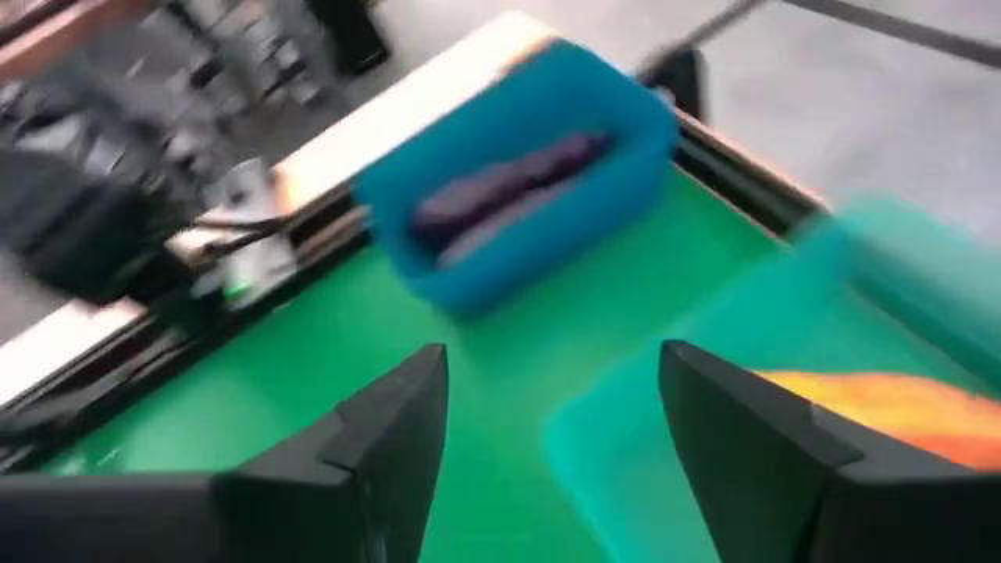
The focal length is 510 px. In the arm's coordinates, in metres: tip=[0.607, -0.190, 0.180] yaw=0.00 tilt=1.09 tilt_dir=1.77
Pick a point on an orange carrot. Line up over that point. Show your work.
Orange carrot: pixel (876, 398)
Where the gripper would land: (654, 544)
Gap right in the picture ≈ 0.109 m
Gap up in the picture ≈ 0.046 m
Picture right, in the arm's axes = (cos(yaw), sin(yaw)) = (cos(0.00), sin(0.00)) = (1.000, 0.000)
Picture up, in the arm's axes = (-sin(yaw), cos(yaw)) = (0.000, 1.000)
Move = gap right · picture right + gap up · picture up = 0.109 · (1.000, 0.000) + 0.046 · (0.000, 1.000) = (0.109, 0.046) m
New position = tip + move = (0.607, -0.190) + (0.109, 0.046) = (0.716, -0.144) m
Distance to move = √(0.109² + 0.046²) = 0.118 m
Lined up before the move (within 0.02 m)? 0.118 ≥ 0.02, so no
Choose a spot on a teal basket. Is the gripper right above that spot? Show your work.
Teal basket: pixel (876, 297)
Where the gripper would land: (654, 544)
Gap right in the picture ≈ 0.133 m
Gap up in the picture ≈ 0.101 m
Picture right, in the arm's axes = (cos(yaw), sin(yaw)) = (cos(0.00), sin(0.00)) = (1.000, 0.000)
Picture up, in the arm's axes = (-sin(yaw), cos(yaw)) = (0.000, 1.000)
Move = gap right · picture right + gap up · picture up = 0.133 · (1.000, 0.000) + 0.101 · (0.000, 1.000) = (0.133, 0.101) m
New position = tip + move = (0.607, -0.190) + (0.133, 0.101) = (0.740, -0.089) m
Distance to move = √(0.133² + 0.101²) = 0.167 m
Lined up (within 0.02 m)? 0.167 ≥ 0.02, so no
